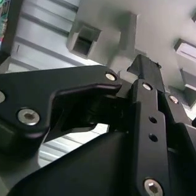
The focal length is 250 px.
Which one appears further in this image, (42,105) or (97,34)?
(97,34)

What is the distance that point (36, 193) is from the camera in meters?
0.061

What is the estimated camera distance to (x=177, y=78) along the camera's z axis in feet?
1.185

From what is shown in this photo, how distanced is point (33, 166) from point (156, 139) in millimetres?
41

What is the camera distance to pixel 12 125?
7.2 centimetres

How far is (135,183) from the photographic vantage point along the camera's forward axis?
6.5 cm

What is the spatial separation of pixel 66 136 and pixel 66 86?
39.2cm

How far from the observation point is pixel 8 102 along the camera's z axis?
0.078 m

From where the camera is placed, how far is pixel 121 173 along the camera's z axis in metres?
0.076

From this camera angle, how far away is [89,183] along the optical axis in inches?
2.72

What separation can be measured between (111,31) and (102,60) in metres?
0.046

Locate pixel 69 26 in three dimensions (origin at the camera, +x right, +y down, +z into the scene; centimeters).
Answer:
(-4.0, -10.1, 34.6)

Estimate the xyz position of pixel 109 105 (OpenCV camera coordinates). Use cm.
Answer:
(0.6, 0.3, 11.7)

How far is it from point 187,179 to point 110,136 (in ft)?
0.100

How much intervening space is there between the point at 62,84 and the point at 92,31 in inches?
9.79

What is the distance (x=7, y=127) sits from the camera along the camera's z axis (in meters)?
0.072

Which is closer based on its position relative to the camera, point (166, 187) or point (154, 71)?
point (166, 187)

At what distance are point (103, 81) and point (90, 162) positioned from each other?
0.151 ft

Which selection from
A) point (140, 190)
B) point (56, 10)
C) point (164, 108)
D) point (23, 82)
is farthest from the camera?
point (56, 10)

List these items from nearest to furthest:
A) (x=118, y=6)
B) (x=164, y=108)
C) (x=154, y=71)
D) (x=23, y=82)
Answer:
(x=23, y=82), (x=164, y=108), (x=154, y=71), (x=118, y=6)

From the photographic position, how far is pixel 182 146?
0.094 m

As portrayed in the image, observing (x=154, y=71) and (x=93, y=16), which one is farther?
(x=93, y=16)

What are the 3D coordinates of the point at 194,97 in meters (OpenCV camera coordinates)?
(0.140, -0.001, 0.342)
